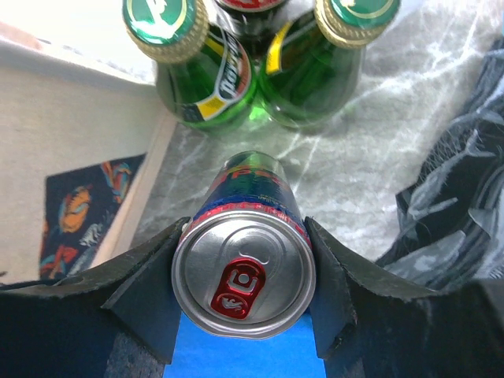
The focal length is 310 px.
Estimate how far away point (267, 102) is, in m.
0.22
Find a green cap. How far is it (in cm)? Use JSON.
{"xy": [168, 29], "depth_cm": 10.2}
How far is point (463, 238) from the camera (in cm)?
17.3
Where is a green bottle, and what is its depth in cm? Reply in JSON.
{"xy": [205, 78], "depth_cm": 15.0}
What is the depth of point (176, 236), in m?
0.12
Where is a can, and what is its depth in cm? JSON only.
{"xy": [244, 264], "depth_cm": 10.7}
